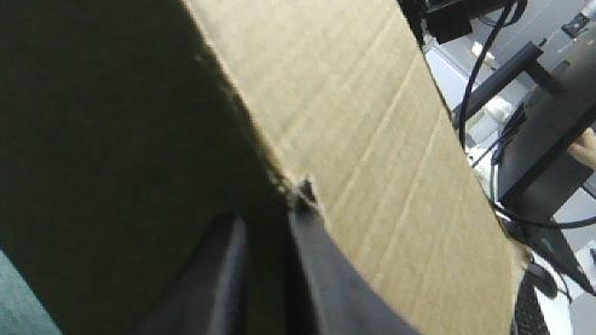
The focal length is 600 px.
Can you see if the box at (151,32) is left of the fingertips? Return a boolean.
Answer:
True
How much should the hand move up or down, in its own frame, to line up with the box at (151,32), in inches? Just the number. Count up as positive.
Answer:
1.8
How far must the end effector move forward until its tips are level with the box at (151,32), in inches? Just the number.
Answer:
0.2
